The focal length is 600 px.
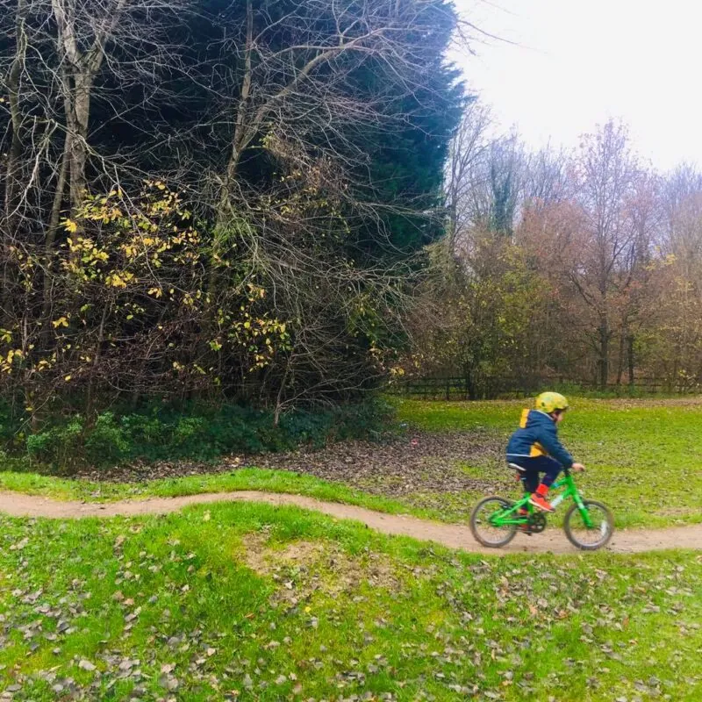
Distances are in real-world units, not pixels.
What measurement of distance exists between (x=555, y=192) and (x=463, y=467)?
3139cm

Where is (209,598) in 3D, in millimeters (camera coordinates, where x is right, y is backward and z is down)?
(-1419, -5969, 2473)

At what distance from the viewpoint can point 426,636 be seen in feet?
18.7

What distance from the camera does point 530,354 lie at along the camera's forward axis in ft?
106

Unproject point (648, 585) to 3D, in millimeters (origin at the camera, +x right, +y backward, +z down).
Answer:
(3393, -6809, 2681)

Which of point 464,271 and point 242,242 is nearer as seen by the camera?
point 242,242

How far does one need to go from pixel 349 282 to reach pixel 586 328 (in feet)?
80.5

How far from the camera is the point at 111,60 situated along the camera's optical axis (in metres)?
12.9

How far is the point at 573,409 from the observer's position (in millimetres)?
27266

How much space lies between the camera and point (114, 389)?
1327cm

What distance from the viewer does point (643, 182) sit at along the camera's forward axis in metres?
34.9

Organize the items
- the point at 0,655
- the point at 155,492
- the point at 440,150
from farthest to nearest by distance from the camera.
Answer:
the point at 440,150 > the point at 155,492 > the point at 0,655

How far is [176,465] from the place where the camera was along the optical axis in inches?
495

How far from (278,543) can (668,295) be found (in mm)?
33400

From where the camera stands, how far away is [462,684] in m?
5.15

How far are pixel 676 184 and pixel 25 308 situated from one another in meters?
47.9

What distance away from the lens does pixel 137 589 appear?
20.2 ft

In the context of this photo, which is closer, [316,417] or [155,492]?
[155,492]

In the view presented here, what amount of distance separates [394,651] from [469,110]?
21026 mm

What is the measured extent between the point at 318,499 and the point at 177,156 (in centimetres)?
885

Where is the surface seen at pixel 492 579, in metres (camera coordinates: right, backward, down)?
(1.59, -6.70, 2.57)

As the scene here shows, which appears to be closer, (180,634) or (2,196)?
(180,634)

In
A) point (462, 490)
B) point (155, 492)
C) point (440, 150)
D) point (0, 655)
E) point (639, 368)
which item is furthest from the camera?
point (639, 368)
